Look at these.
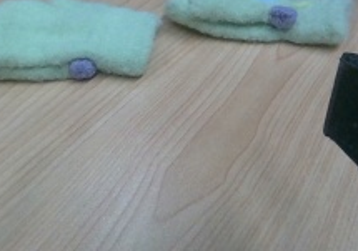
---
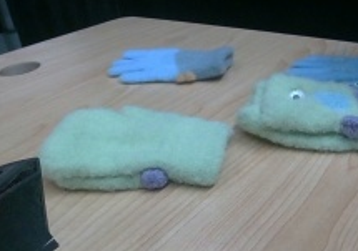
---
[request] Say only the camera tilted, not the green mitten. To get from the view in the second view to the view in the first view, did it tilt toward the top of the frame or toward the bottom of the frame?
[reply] toward the bottom of the frame
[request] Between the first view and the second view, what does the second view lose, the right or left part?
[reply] right
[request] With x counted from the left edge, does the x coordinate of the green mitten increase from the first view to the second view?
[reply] yes
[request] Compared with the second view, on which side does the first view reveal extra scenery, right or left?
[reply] right
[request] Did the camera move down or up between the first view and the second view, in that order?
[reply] up
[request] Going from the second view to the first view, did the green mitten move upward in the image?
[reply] yes
